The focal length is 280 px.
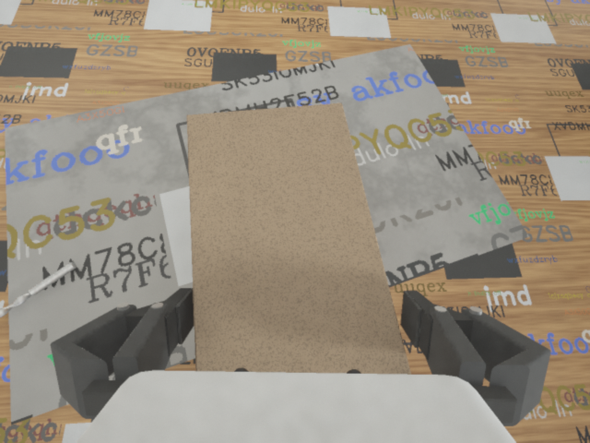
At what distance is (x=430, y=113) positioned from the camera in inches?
9.64

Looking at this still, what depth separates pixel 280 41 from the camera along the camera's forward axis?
0.866ft

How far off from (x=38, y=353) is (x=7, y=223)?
0.298 ft

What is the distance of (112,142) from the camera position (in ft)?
0.707

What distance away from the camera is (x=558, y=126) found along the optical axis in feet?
0.823

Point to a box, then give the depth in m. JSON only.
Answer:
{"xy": [286, 247], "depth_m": 0.142}

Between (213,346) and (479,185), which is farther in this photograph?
(479,185)

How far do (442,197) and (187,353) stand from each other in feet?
0.693

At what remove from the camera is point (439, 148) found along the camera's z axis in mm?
233

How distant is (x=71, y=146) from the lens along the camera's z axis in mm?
212

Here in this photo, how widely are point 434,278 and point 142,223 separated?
20.9 cm

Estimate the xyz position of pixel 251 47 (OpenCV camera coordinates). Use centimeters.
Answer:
(-4.1, -16.1, 25.9)

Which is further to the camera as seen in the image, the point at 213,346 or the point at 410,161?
the point at 410,161

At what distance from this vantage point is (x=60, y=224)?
19.2 cm

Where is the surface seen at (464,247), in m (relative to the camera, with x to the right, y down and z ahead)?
(0.124, 0.019, 0.205)

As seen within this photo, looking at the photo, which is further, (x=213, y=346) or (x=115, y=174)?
(x=115, y=174)

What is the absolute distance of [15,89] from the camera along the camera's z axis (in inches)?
8.97

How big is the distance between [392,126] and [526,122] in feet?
0.413
